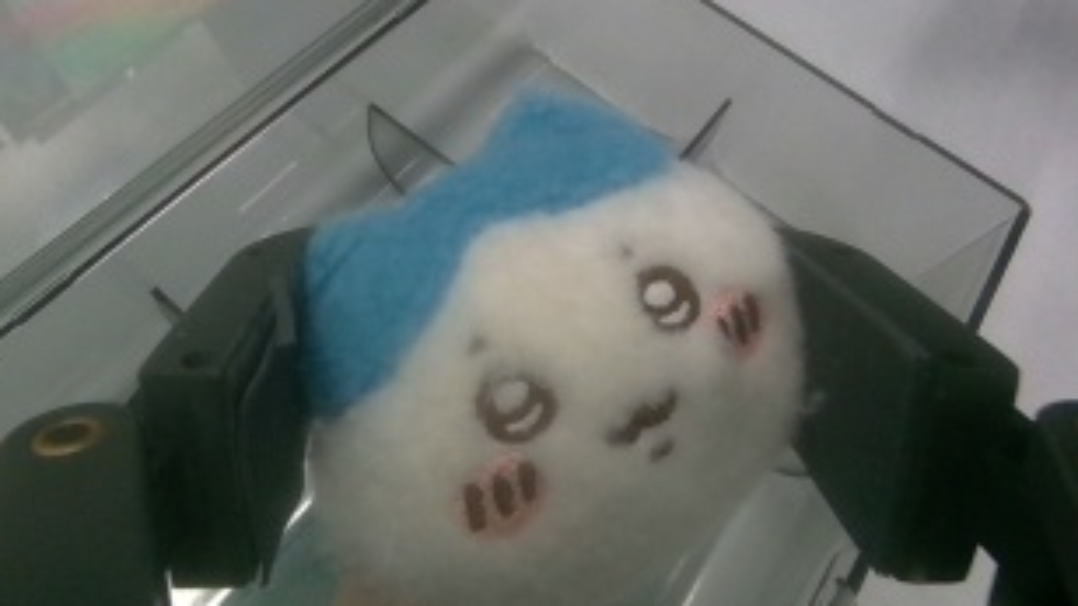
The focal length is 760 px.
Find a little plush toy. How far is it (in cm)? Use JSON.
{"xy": [554, 380], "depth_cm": 6.9}
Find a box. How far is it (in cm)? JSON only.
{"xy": [68, 110], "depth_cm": 18.4}
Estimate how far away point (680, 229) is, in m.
0.08
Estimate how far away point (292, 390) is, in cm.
7.8
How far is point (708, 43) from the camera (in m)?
0.17
